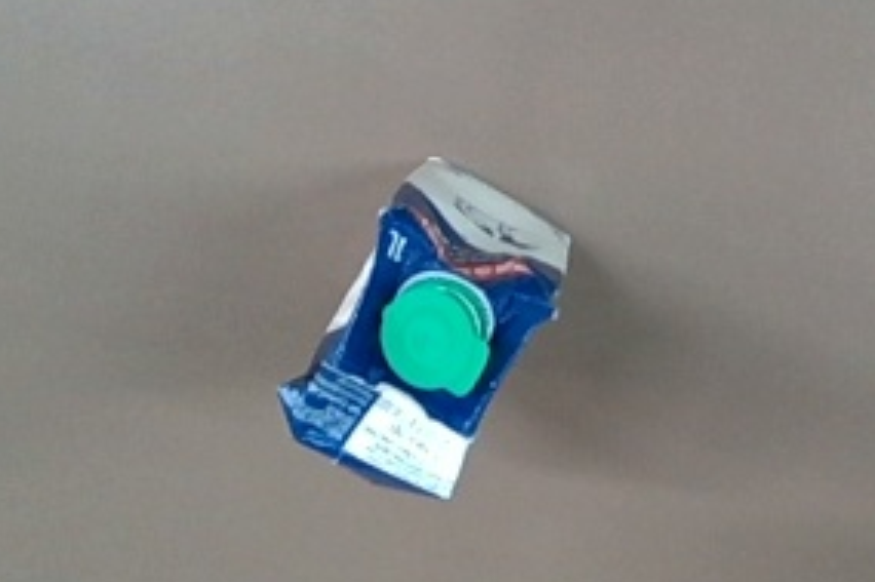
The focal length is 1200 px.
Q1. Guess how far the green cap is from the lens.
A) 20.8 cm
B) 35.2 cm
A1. B

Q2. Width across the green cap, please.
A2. 3.1 cm

